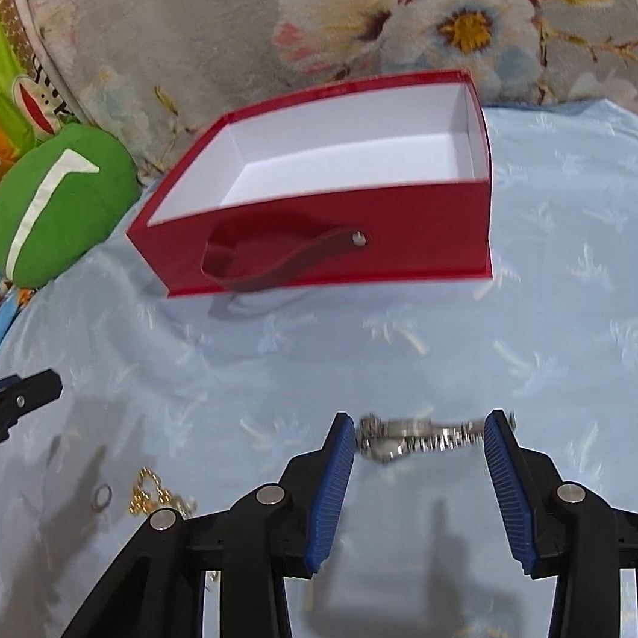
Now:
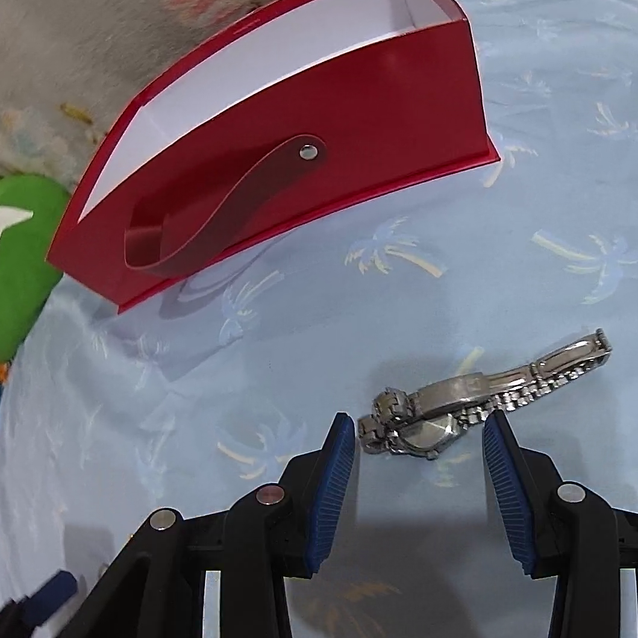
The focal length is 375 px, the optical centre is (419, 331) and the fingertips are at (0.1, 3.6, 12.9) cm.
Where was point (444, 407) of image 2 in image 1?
[402, 435]
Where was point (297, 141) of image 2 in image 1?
[354, 231]
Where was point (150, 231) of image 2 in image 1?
[225, 251]
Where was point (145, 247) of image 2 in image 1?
[218, 262]
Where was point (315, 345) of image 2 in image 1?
[329, 376]
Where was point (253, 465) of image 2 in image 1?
[266, 441]
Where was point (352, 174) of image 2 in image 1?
[384, 260]
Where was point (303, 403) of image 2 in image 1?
[308, 412]
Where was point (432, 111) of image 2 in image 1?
[451, 234]
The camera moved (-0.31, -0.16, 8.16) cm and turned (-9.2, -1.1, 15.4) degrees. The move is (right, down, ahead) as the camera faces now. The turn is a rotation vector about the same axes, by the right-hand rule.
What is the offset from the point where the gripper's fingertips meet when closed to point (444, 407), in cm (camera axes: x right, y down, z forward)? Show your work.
In image 1: (402, 435)
Lens distortion: small
With the camera's turn undone = (402, 435) rotated by (9.2, 1.1, -15.4) degrees = (429, 373)
Parallax in y = 373 - 407 = -34 px
Pixels from centre = 373 - 331 = 42 px
Depth = (focal length * move down - pixels from centre * move ahead) / parallax = (375 * (-0.16) - 42 * 8.16) / (-34) = (-60 - 342.72) / (-34) = -402.72 / (-34) = 11.8 cm
Right of the camera = (x - centre x) * depth / focal length = (444 - 419) * 11.8 / 375 = 0.8 cm
Down from the camera = (y - centre y) * depth / focal length = (407 - 331) * 11.8 / 375 = 2.4 cm
Offset = (right, down, depth) - fingertips = (0.8, 2.4, 11.8) - (0.1, 3.6, 12.9) = (0.7, -1.2, -1.1) cm
Would closing now pinch that exact spot? maybe
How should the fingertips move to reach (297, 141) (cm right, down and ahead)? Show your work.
In image 1: (354, 231)
Lens distortion: too large to triangulate
Estimated depth: about 16.6 cm
Right of the camera: about -6.2 cm
Down from the camera: about -9.7 cm
Offset = (right, down, depth) - fingertips = (-6.2, -9.7, 16.6) - (0.1, 3.6, 12.9) = (-6.3, -13.3, 3.7) cm
Would closing now pinch that exact spot? no
